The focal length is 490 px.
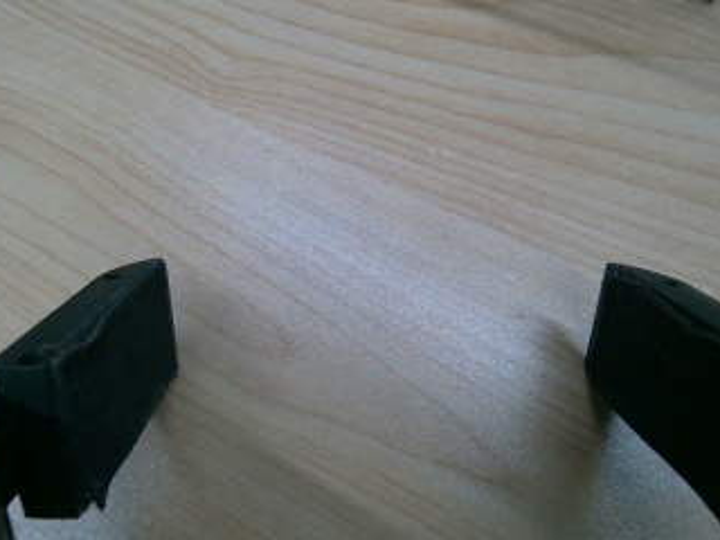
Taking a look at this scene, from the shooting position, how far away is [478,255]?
4.45 inches

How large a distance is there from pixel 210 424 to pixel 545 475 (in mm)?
65

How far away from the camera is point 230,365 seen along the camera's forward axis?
3.92 inches

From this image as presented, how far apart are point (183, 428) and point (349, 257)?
5.0cm

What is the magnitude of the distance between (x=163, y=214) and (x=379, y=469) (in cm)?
7.5

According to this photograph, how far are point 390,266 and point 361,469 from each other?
4.3 centimetres

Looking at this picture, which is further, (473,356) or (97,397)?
(473,356)

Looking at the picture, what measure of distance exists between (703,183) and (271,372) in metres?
0.114

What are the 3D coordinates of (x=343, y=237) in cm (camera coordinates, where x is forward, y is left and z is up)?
(11.4, 0.4, 0.8)

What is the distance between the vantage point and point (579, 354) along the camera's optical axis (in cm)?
10.4

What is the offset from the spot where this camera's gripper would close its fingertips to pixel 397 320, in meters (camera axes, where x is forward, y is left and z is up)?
(-0.007, -0.004, -0.004)

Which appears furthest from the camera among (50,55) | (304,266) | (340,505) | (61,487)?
(50,55)

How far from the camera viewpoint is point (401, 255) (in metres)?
0.112

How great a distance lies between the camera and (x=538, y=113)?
0.434 ft

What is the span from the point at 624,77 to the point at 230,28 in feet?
0.374

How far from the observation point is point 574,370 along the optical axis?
4.02 inches

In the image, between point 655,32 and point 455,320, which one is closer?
point 455,320

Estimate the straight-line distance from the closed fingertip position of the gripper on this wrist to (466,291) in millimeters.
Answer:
20

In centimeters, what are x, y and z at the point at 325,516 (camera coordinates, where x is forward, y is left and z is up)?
(8.8, 0.6, -4.5)

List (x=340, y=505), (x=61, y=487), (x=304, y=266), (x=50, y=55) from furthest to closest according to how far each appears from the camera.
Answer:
(x=50, y=55)
(x=304, y=266)
(x=340, y=505)
(x=61, y=487)

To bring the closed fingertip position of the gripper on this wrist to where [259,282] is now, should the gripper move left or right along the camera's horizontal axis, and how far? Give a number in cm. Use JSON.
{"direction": "left", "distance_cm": 2.6}

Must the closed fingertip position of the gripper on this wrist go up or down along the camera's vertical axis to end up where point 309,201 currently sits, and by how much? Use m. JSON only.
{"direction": "up", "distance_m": 0.023}

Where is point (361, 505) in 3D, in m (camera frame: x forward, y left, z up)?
(0.089, 0.000, -0.043)

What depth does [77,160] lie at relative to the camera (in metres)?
0.120

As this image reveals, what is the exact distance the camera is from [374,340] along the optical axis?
0.103 m

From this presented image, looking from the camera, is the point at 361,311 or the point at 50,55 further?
the point at 50,55

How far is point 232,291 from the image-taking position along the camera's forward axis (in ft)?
0.351
